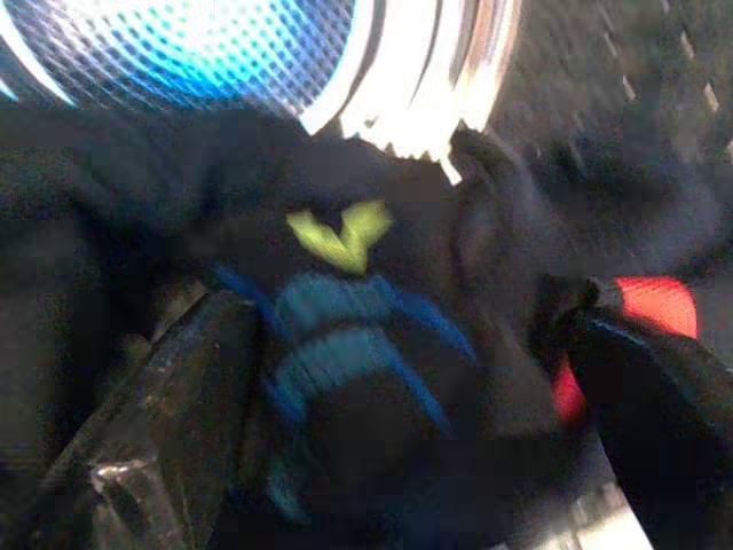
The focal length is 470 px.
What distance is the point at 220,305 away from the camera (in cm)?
8.3

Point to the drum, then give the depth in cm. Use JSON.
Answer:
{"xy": [184, 47], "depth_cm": 44.0}

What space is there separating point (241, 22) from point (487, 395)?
0.477 metres

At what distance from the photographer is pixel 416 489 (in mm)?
87

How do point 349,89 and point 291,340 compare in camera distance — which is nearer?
point 291,340

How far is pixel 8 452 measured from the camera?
0.081 meters

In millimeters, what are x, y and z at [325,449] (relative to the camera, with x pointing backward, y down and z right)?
(-89, 33, -9)

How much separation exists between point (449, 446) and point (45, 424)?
7.5 cm

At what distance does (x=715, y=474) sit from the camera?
6.3cm

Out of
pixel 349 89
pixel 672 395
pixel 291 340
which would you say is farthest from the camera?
pixel 349 89

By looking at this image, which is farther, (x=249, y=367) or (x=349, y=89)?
(x=349, y=89)

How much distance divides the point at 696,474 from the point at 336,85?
1.643ft

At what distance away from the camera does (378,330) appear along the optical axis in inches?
3.78

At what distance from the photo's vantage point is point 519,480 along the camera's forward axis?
93 millimetres

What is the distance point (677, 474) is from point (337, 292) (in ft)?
0.218

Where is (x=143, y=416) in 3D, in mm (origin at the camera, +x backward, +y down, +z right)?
(-60, 18, -29)

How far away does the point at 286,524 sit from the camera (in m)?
0.089

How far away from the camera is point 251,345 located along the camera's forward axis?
0.086 meters
